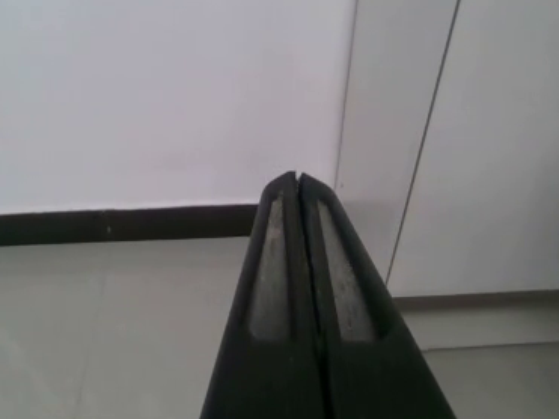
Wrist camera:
Tell which is farther away: the spot at pixel (446, 142) or the spot at pixel (452, 23). The spot at pixel (446, 142).
Depth check: is the spot at pixel (142, 374) in front of the spot at pixel (190, 219) from the camera's point of view? Yep.
From this vantage point, how far off is the spot at pixel (427, 213), in metres? About 0.499 meters.
Report the depth value at the spot at pixel (490, 238). I need it in metres. About 0.541 meters.
How far back from the lens is the spot at pixel (36, 382), in metres? About 0.607 meters.
